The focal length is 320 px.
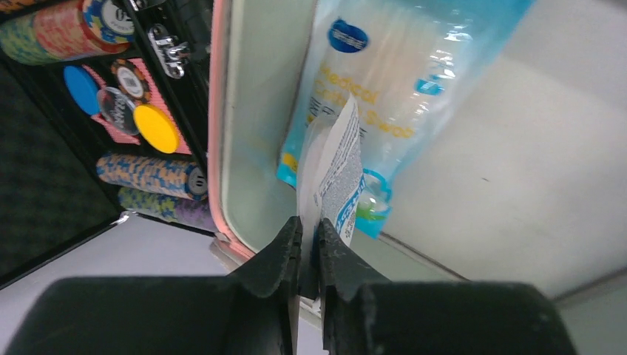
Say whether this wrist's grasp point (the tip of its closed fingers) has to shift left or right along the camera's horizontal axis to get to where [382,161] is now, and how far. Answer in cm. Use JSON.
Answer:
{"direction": "right", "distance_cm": 4.5}

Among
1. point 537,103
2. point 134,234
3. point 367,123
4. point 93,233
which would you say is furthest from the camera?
point 134,234

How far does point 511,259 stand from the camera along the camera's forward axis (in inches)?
8.87

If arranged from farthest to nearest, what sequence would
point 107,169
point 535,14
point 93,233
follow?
point 93,233 → point 107,169 → point 535,14

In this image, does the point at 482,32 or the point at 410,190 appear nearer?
the point at 482,32

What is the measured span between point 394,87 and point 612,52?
9.3cm

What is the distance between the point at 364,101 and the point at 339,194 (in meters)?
0.068

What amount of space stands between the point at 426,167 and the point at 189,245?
15.28 inches

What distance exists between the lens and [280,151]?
9.84 inches

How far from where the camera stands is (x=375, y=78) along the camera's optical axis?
0.182m

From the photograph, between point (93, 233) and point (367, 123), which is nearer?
point (367, 123)

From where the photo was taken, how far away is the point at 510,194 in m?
0.194

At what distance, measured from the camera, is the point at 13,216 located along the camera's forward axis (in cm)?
35.3

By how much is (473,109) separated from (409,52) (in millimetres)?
47

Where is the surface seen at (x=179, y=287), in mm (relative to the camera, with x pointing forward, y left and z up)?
(33, 14, -11)

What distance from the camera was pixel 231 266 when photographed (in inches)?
9.45

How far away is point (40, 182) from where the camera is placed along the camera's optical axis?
361 mm

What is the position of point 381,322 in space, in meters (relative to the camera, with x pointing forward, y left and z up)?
(0.031, -0.006, -0.014)

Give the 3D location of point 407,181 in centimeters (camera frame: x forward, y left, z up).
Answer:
(22.6, -6.5, 0.0)

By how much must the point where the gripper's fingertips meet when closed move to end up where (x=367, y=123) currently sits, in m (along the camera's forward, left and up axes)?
(0.044, -0.034, 0.054)

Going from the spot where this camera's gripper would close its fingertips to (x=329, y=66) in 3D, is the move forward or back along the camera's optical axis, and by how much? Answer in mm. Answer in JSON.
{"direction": "forward", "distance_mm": 37}

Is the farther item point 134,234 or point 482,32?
point 134,234

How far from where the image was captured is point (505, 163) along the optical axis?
0.602 ft

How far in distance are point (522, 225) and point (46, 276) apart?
521 millimetres

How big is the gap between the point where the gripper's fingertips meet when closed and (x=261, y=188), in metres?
0.101

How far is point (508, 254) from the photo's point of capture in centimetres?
22.4

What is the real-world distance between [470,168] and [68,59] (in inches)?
12.75
